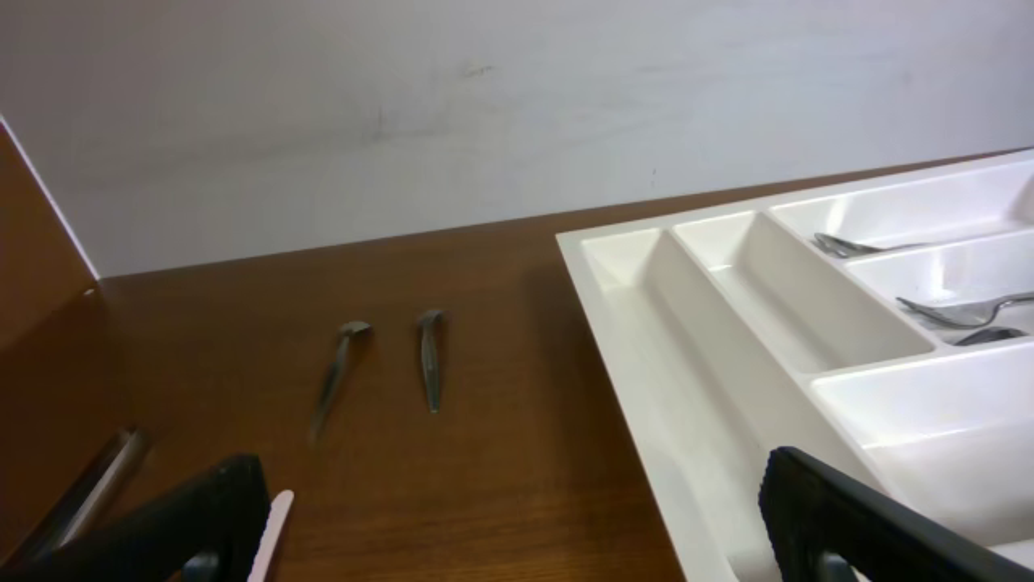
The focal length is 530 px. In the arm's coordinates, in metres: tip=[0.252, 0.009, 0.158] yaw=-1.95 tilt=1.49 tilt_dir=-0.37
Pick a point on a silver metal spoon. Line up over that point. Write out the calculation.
Silver metal spoon: pixel (966, 316)
Where the gripper would land: below the image
Offset right in the image ≈ 0.289 m
Offset up in the image ≈ 0.237 m
Image right, in the arm's axes = (cos(yaw), sin(yaw)) = (cos(-1.95), sin(-1.95)) = (-0.370, -0.929)
Image up, in the arm's axes = (-sin(yaw), cos(yaw)) = (0.929, -0.370)
Move = offset right × image right + offset up × image up = 0.289 × (-0.370, -0.929) + 0.237 × (0.929, -0.370) = (0.113, -0.356) m
Target = tip + move = (0.252, 0.009) + (0.113, -0.356) = (0.365, -0.347) m
Distance to move = √(0.113² + (-0.356)²) = 0.374 m
Lined up already (within 0.02 m)? 0.374 ≥ 0.02, so no
